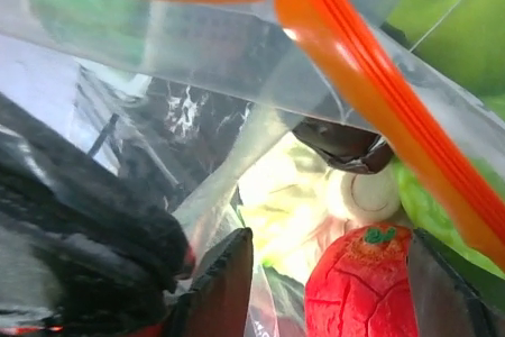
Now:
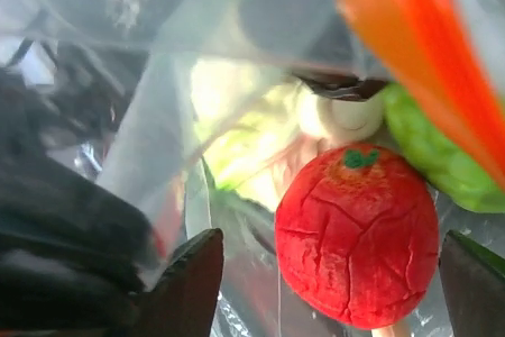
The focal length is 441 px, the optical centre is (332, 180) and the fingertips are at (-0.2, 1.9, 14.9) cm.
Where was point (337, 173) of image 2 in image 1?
[358, 248]
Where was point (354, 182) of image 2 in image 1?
[372, 256]
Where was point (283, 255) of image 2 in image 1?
[311, 325]
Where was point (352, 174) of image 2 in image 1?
[372, 249]
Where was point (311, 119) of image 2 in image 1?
[336, 201]
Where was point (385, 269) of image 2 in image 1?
[402, 336]
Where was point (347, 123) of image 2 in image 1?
[368, 204]
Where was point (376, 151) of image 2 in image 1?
[393, 228]
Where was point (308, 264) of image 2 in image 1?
[332, 332]
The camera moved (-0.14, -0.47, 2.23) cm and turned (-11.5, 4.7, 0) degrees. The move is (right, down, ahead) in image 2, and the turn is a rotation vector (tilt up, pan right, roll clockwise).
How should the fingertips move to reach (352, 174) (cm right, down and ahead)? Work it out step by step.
In image 1: (372, 249)
Lens distortion: too large to triangulate
Depth by eye ≈ 15.8 cm
Right of the camera = (x - centre x) · depth / focal length = (352 - 332) · 15.8 / 441 = 0.7 cm
Down from the camera = (y - centre y) · depth / focal length = (174 - 180) · 15.8 / 441 = -0.2 cm
From the fingertips = (right, down, depth) - fingertips = (0.7, -0.2, 15.8) - (-0.2, 1.9, 14.9) = (0.9, -2.1, 0.9) cm
If I closed now, would that point be between the fingertips? no
